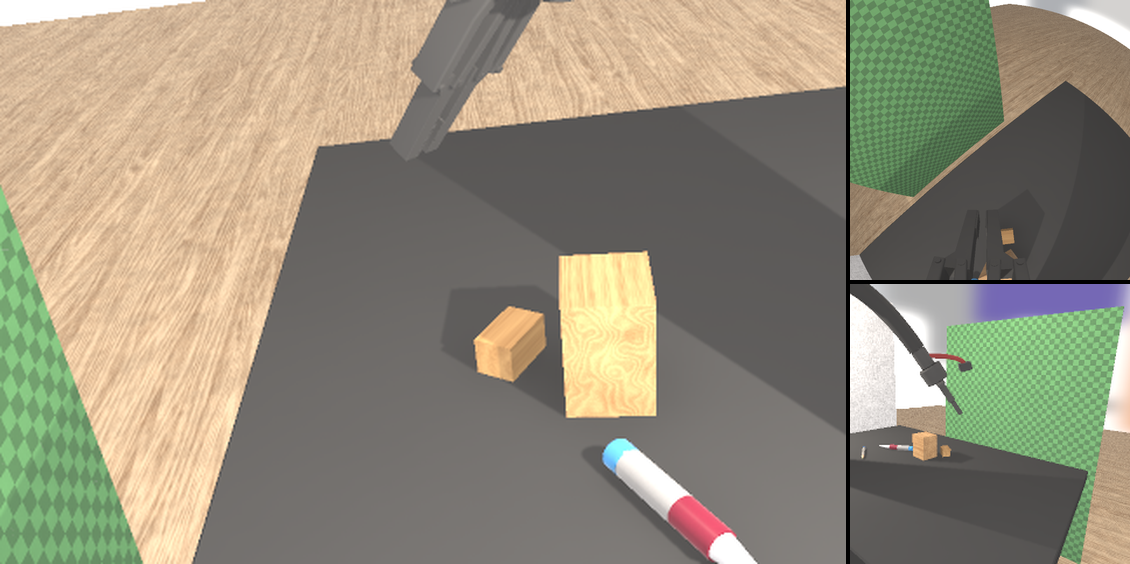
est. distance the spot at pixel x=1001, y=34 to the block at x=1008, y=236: 2.54 m.
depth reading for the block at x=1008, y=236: 0.19 m.
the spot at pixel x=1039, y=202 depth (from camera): 0.23 m.
